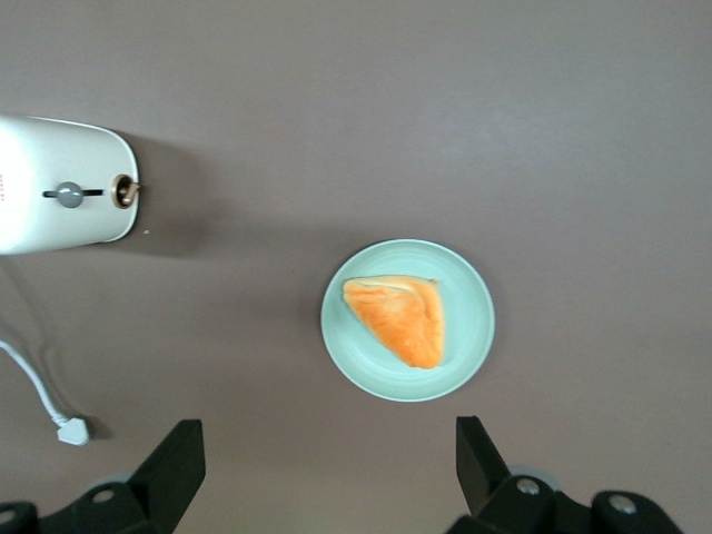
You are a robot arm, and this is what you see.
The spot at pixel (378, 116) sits 48cm from the camera.
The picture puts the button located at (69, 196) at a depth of 39cm.
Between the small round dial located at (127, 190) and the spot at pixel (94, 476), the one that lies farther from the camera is the spot at pixel (94, 476).
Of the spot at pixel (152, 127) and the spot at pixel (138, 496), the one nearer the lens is the spot at pixel (138, 496).
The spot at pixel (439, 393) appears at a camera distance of 52cm.
